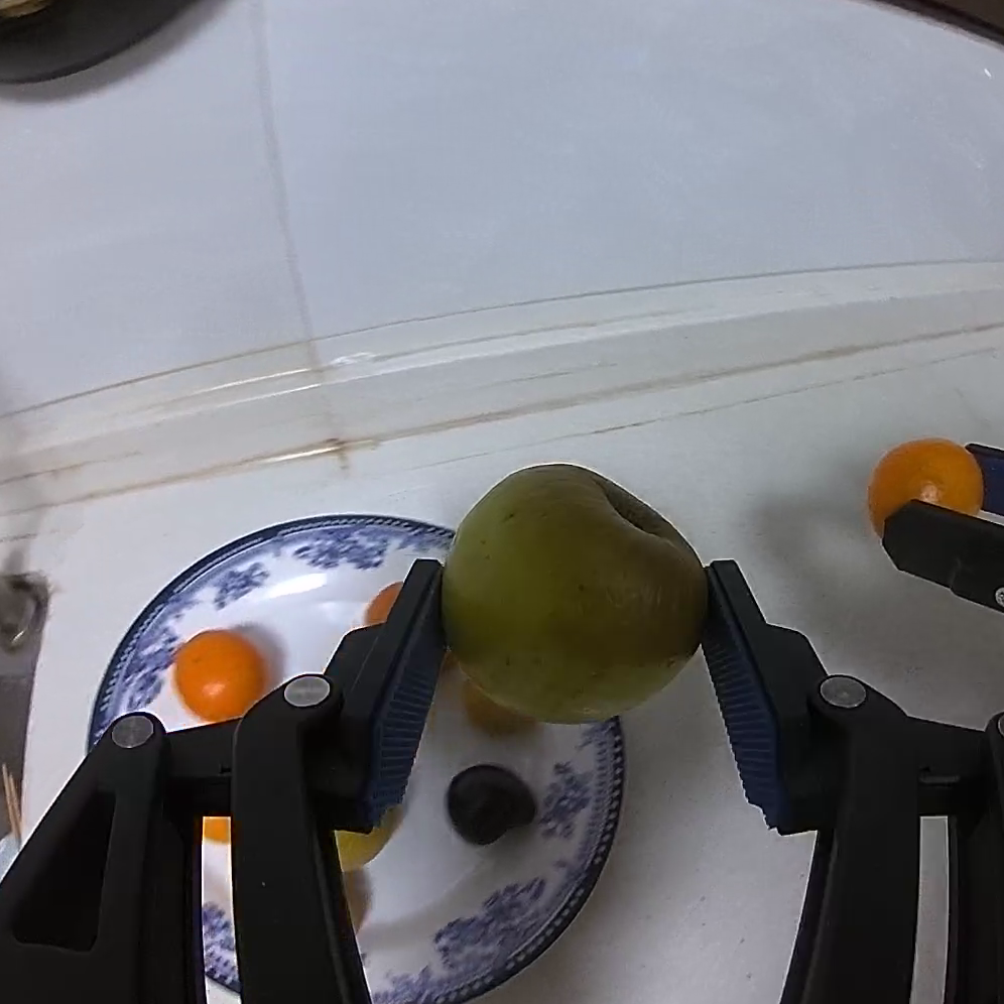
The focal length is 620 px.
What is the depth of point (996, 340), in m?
0.458
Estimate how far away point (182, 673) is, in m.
0.186
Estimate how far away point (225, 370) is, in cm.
29.5
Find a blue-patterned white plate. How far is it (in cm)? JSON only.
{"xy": [460, 916], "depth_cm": 15.2}
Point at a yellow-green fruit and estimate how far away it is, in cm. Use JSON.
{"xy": [572, 598], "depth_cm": 9.4}
